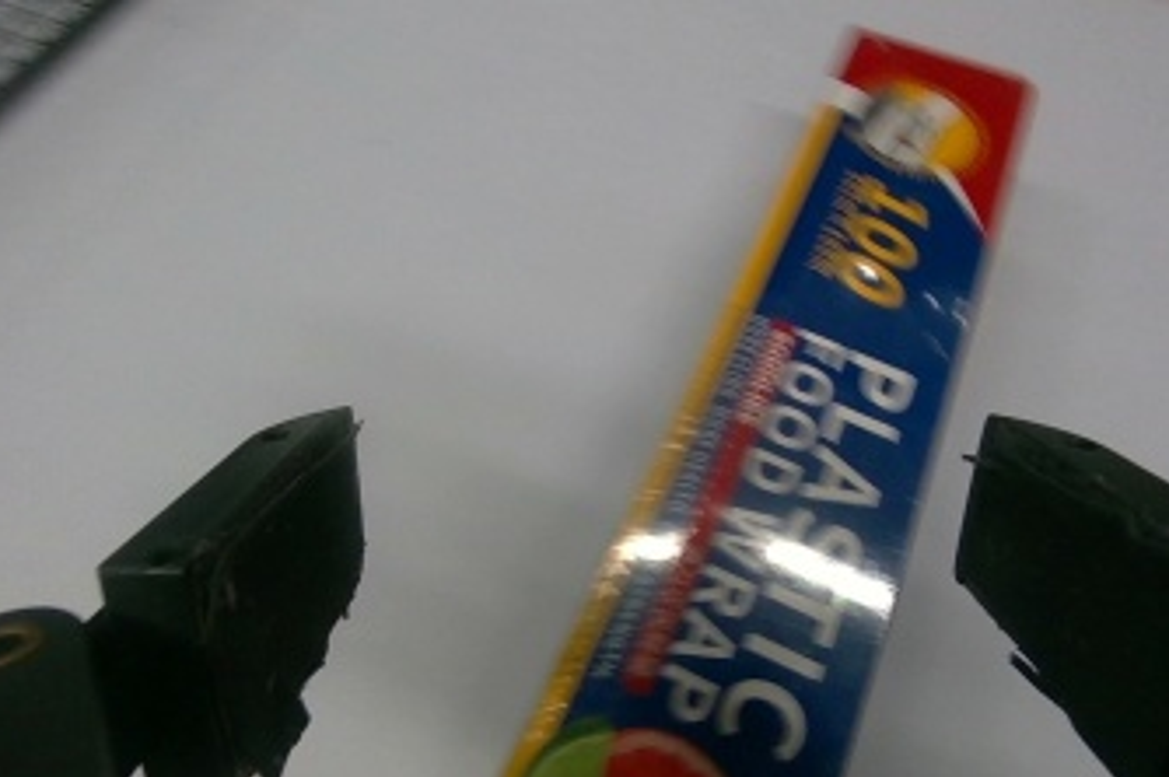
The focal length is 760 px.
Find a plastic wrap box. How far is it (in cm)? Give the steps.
Position in the image: (789, 509)
Edge pixels: (672, 424), (909, 537)
Size in pixels = sqrt((909 - 672)^2 + (537 - 424)^2) = 263 px
Real size ≈ 5.1 cm
Depth = focal length * real size / size in pixels = 760 * 5.1 / 263 = 14.7 cm
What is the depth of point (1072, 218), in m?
0.255
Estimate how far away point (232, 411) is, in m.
0.219
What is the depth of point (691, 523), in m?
0.148
